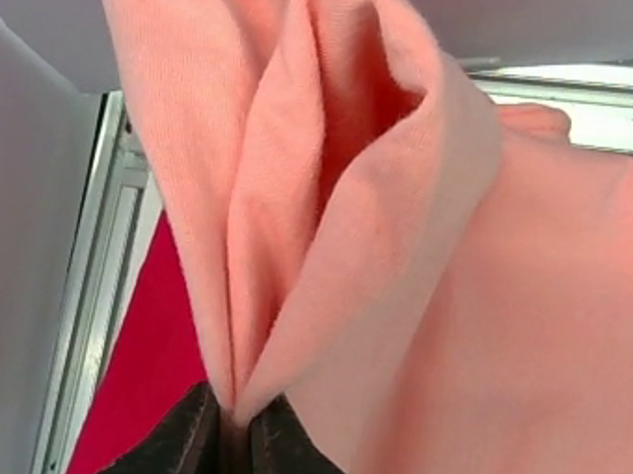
**Question:** Could you estimate how far the spot at pixel column 241, row 162 is from the camera?
**Answer:** 14 centimeters

**Question:** For this image, determine the depth of the spot at pixel column 244, row 218.
**Answer:** 14 centimeters

**Question:** So how far away from us is the spot at pixel column 280, row 84 in this picture?
**Answer:** 14 centimeters

**Question:** What's the camera depth reading for the spot at pixel column 99, row 140?
**Answer:** 42 centimeters

**Question:** Ranking the spot at pixel column 187, row 41 and the spot at pixel column 492, row 51 by distance from the camera, which comes out farther?
**Answer:** the spot at pixel column 492, row 51

**Question:** Depth estimate for the spot at pixel column 388, row 240, please.
**Answer:** 14 centimeters

